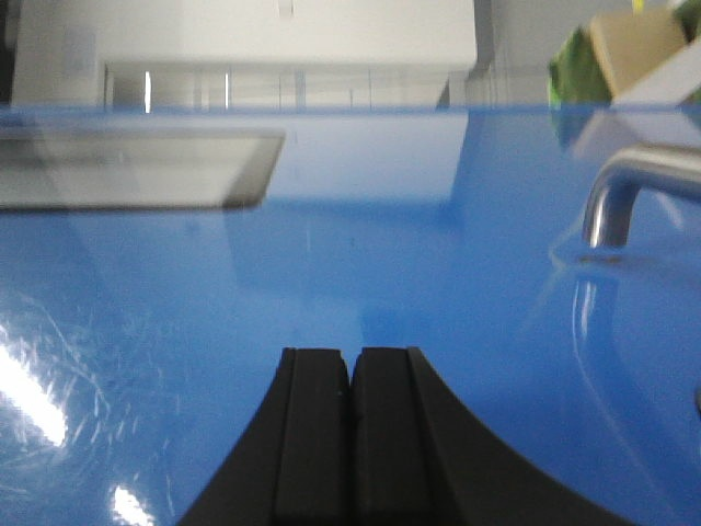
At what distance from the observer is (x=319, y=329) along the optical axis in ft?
0.84

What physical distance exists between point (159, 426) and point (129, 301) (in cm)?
9.5

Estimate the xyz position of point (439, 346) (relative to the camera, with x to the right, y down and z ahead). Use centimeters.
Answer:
(4.0, 4.5, 24.0)

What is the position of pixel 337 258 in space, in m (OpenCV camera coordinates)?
(-0.007, 0.007, 0.321)

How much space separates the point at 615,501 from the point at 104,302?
0.24 m

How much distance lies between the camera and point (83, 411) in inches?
8.49

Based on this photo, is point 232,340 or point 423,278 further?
point 423,278

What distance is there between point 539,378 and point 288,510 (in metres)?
0.17

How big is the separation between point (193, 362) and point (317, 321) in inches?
2.33

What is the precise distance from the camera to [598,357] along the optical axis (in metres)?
0.23

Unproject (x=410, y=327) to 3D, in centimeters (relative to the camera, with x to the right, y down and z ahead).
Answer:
(2.8, 3.8, 25.3)

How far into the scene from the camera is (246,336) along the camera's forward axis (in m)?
0.25

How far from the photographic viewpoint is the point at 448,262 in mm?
309

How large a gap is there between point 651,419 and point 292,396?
6.69 inches

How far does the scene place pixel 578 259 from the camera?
0.977ft

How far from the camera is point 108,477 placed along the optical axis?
189 millimetres

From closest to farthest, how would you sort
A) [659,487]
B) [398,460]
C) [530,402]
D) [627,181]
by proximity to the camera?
[398,460], [659,487], [530,402], [627,181]

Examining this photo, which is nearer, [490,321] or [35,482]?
[35,482]

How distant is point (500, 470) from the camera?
0.07m

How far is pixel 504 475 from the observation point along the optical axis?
7.1 centimetres

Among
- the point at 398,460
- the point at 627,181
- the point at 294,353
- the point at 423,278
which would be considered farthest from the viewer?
the point at 423,278

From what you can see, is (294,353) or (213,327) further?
(213,327)

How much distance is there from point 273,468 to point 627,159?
0.719 ft
